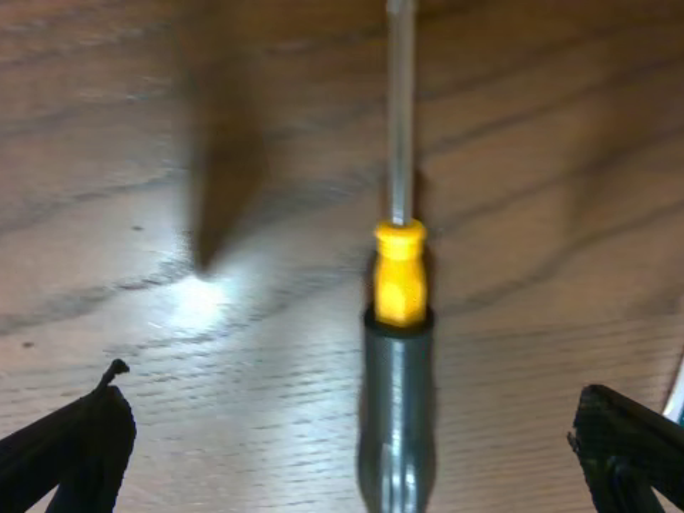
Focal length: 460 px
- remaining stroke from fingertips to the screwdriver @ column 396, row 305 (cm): 1.9
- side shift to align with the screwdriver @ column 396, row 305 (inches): 0.4 right
